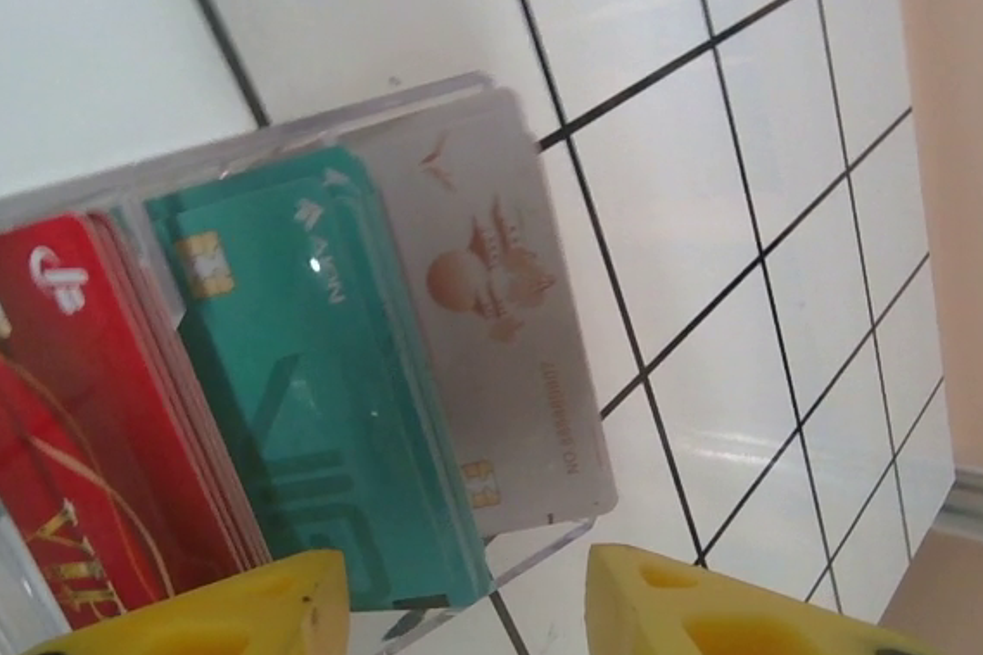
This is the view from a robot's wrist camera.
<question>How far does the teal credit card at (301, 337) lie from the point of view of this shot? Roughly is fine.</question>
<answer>12 cm.</answer>
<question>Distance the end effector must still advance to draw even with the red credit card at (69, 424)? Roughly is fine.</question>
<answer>2 cm.</answer>
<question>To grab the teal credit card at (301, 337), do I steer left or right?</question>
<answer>Left.</answer>
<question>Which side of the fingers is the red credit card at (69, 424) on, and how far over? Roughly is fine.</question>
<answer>6 cm left.</answer>
